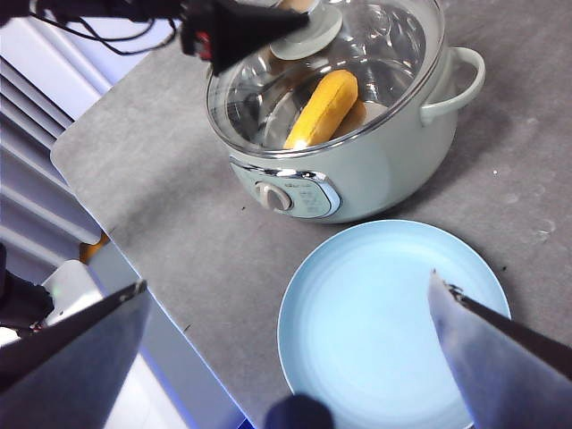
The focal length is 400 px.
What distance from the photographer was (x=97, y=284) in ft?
1.80

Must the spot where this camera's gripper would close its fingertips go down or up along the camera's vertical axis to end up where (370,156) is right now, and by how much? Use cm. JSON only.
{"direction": "up", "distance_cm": 7.4}

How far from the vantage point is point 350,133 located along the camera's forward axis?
12.99 inches

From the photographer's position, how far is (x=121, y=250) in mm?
551

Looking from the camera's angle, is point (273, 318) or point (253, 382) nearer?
point (253, 382)

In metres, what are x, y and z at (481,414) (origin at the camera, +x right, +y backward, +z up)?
(0.049, -0.105, -0.052)

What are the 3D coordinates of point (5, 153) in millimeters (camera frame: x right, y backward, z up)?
(-946, -1329, 198)

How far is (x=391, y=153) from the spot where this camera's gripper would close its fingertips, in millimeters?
247

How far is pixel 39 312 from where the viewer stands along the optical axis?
21.18 inches

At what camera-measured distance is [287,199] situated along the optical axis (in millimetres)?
386

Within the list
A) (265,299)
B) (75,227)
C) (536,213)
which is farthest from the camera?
(75,227)

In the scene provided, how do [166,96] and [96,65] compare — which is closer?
[166,96]

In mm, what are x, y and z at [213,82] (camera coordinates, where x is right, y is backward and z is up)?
(-89, -446, 145)

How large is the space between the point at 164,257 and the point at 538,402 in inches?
19.02

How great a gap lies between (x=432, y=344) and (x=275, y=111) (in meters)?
0.30

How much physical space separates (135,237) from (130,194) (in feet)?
0.28

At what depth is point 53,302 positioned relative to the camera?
1.833 feet

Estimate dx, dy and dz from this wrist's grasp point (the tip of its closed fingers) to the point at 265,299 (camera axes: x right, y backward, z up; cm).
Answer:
(-2.9, -29.9, -6.7)

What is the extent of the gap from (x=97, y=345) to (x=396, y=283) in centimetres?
32.2

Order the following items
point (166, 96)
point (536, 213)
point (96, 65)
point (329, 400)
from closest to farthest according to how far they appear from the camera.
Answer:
point (329, 400), point (536, 213), point (166, 96), point (96, 65)

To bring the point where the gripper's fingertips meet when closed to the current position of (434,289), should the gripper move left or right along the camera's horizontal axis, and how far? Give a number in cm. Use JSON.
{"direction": "right", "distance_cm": 4.6}

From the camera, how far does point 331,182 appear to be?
360 millimetres

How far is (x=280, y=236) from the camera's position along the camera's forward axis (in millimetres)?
469

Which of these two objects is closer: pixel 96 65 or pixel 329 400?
pixel 329 400

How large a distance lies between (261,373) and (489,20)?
1.690ft

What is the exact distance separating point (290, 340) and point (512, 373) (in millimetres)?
305

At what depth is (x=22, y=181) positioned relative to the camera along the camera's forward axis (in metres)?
1.37
